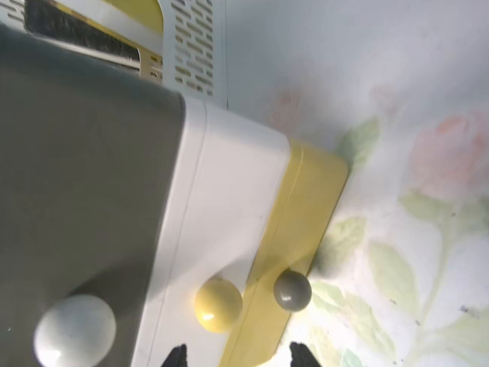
The grey knob at column 293, row 291 lies, in relation to the yellow knob at column 218, row 305, on the right side of it in the image.
Vertical direction of the yellow drawer at column 305, row 211 from the white knob at column 74, row 334 in the frame: up
In this photo, the way the white knob at column 74, row 334 must go, left or right, to reach the grey knob at column 293, row 291 is right.
The grey drawer at column 63, row 192 lies, in relation to the yellow drawer at column 305, row 211, on the left side of it in the image.
the depth move for the grey drawer at column 63, row 192 to reach the grey knob at column 293, row 291, relative to the camera, is farther
Vertical direction of the white knob at column 74, row 334 from the white drawer at column 220, row 172 in the frame: down
